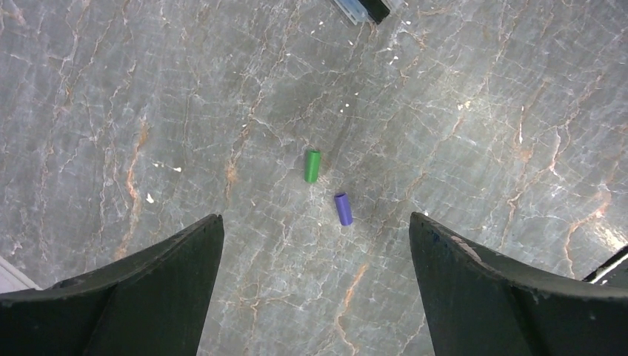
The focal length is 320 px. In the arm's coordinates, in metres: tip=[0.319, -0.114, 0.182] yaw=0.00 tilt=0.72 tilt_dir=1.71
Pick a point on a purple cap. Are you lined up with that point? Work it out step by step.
Purple cap: pixel (341, 198)
Spot straight below the gripper: (337, 168)
Offset right in the image ~ 0.004 m
Offset up in the image ~ -0.028 m
Image right, in the arm's axes = (cos(yaw), sin(yaw)) = (cos(0.00), sin(0.00)) = (1.000, 0.000)
Image up, in the arm's axes = (-sin(yaw), cos(yaw)) = (0.000, 1.000)
Move = offset right * image right + offset up * image up = 0.004 * (1.000, 0.000) + (-0.028) * (0.000, 1.000) = (0.004, -0.028) m
Goal = tip + move = (0.319, -0.114) + (0.004, -0.028) = (0.323, -0.142) m
Length of the move = sqrt(0.004**2 + (-0.028)**2) = 0.028 m
Lined up (within 0.02 m)? 0.028 >= 0.02, so no
